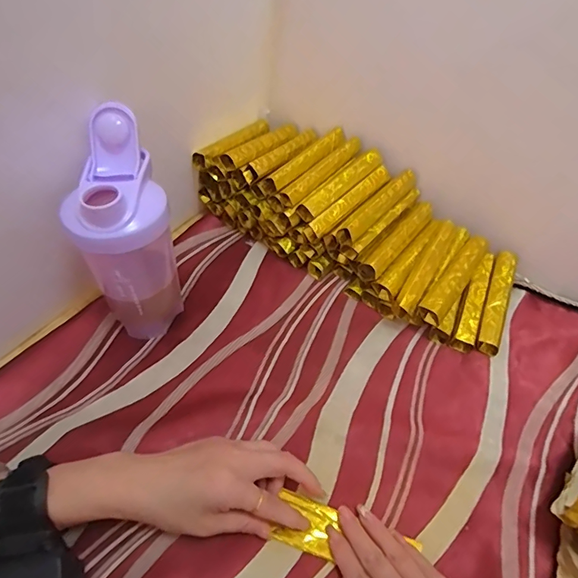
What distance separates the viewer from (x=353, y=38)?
1.903 ft

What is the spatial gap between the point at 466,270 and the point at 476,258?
2.5 cm

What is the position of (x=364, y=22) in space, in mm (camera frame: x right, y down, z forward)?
(97, -341, 564)

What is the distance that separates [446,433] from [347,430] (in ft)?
0.294

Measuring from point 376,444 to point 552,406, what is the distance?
0.585 ft

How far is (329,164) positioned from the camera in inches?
20.88

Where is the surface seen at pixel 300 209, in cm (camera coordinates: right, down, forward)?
(1.3, -9.1, 50.2)

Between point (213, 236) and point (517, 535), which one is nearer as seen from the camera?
point (517, 535)

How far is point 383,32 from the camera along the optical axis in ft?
1.893

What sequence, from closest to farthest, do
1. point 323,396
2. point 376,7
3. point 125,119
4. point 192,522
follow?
point 192,522 → point 125,119 → point 323,396 → point 376,7

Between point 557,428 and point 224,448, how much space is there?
0.999 feet

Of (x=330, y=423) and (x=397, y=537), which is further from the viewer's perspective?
(x=330, y=423)

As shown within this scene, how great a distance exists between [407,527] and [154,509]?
0.197 meters

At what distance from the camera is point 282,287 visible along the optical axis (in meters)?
0.523

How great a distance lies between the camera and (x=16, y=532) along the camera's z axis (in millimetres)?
307

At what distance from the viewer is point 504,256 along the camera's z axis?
1.681 ft

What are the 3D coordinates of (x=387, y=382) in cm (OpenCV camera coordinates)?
(9.8, 9.3, 44.0)

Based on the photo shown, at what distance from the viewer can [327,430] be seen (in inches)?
15.79

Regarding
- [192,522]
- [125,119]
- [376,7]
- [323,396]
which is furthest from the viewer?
[376,7]

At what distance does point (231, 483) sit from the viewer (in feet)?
1.051

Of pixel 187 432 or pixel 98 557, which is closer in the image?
pixel 98 557

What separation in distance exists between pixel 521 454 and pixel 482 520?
72 millimetres

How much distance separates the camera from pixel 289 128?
0.601 m
